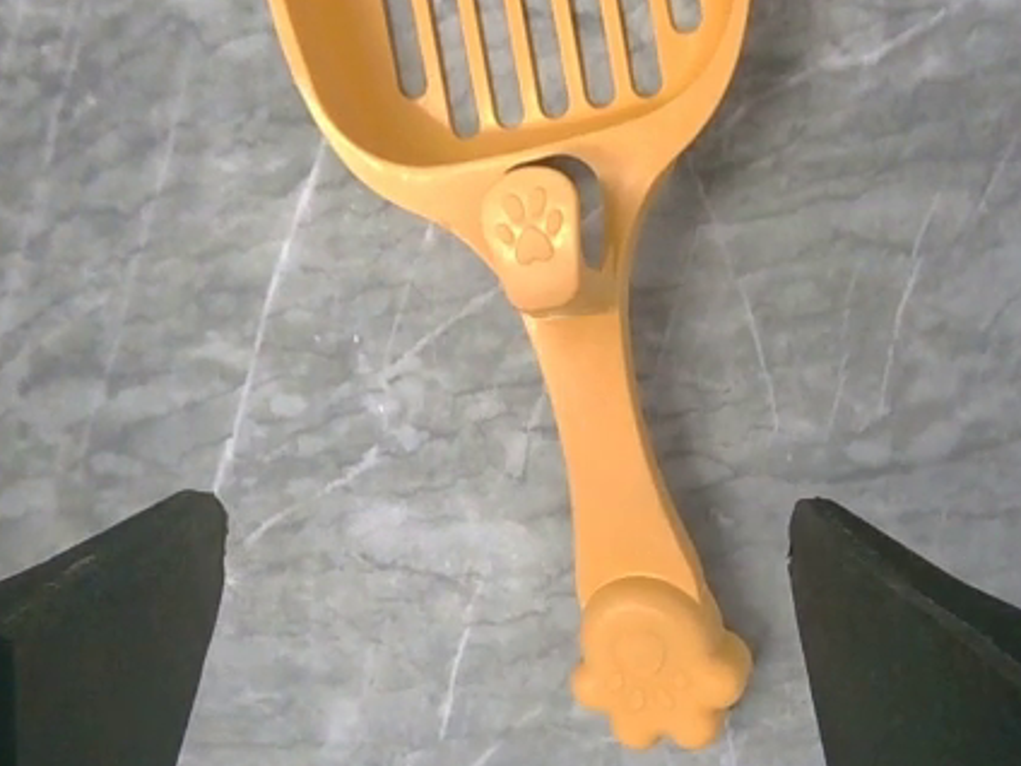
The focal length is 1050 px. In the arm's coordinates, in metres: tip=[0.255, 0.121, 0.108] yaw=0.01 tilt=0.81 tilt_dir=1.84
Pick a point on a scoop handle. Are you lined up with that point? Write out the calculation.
Scoop handle: at (661, 675)
Spot straight below the gripper: (612, 439)
Gap right in the picture: about 0.010 m
Gap up in the picture: about -0.053 m
Picture right, in the arm's axes = (cos(yaw), sin(yaw)) = (cos(0.01), sin(0.01)) = (1.000, 0.010)
Picture up, in the arm's axes = (-sin(yaw), cos(yaw)) = (-0.010, 1.000)
Move = gap right * picture right + gap up * picture up = 0.010 * (1.000, 0.010) + (-0.053) * (-0.010, 1.000) = (0.011, -0.053) m
New position = tip + move = (0.255, 0.121) + (0.011, -0.053) = (0.266, 0.068) m
Distance to move = sqrt(0.011^2 + (-0.053)^2) = 0.054 m
Lined up (within 0.02 m)? 0.054 >= 0.02, so no
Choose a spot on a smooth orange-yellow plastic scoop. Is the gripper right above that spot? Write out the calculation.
Smooth orange-yellow plastic scoop: at (468, 128)
Spot straight below the gripper: (612, 439)
Gap right in the picture: about -0.040 m
Gap up in the picture: about 0.070 m
Picture right, in the arm's axes = (cos(yaw), sin(yaw)) = (cos(0.01), sin(0.01)) = (1.000, 0.010)
Picture up, in the arm's axes = (-sin(yaw), cos(yaw)) = (-0.010, 1.000)
Move = gap right * picture right + gap up * picture up = -0.040 * (1.000, 0.010) + 0.070 * (-0.010, 1.000) = (-0.041, 0.070) m
New position = tip + move = (0.255, 0.121) + (-0.041, 0.070) = (0.214, 0.191) m
Distance to move = sqrt((-0.041)^2 + 0.070^2) = 0.081 m
Lined up (within 0.02 m)? 0.081 >= 0.02, so no
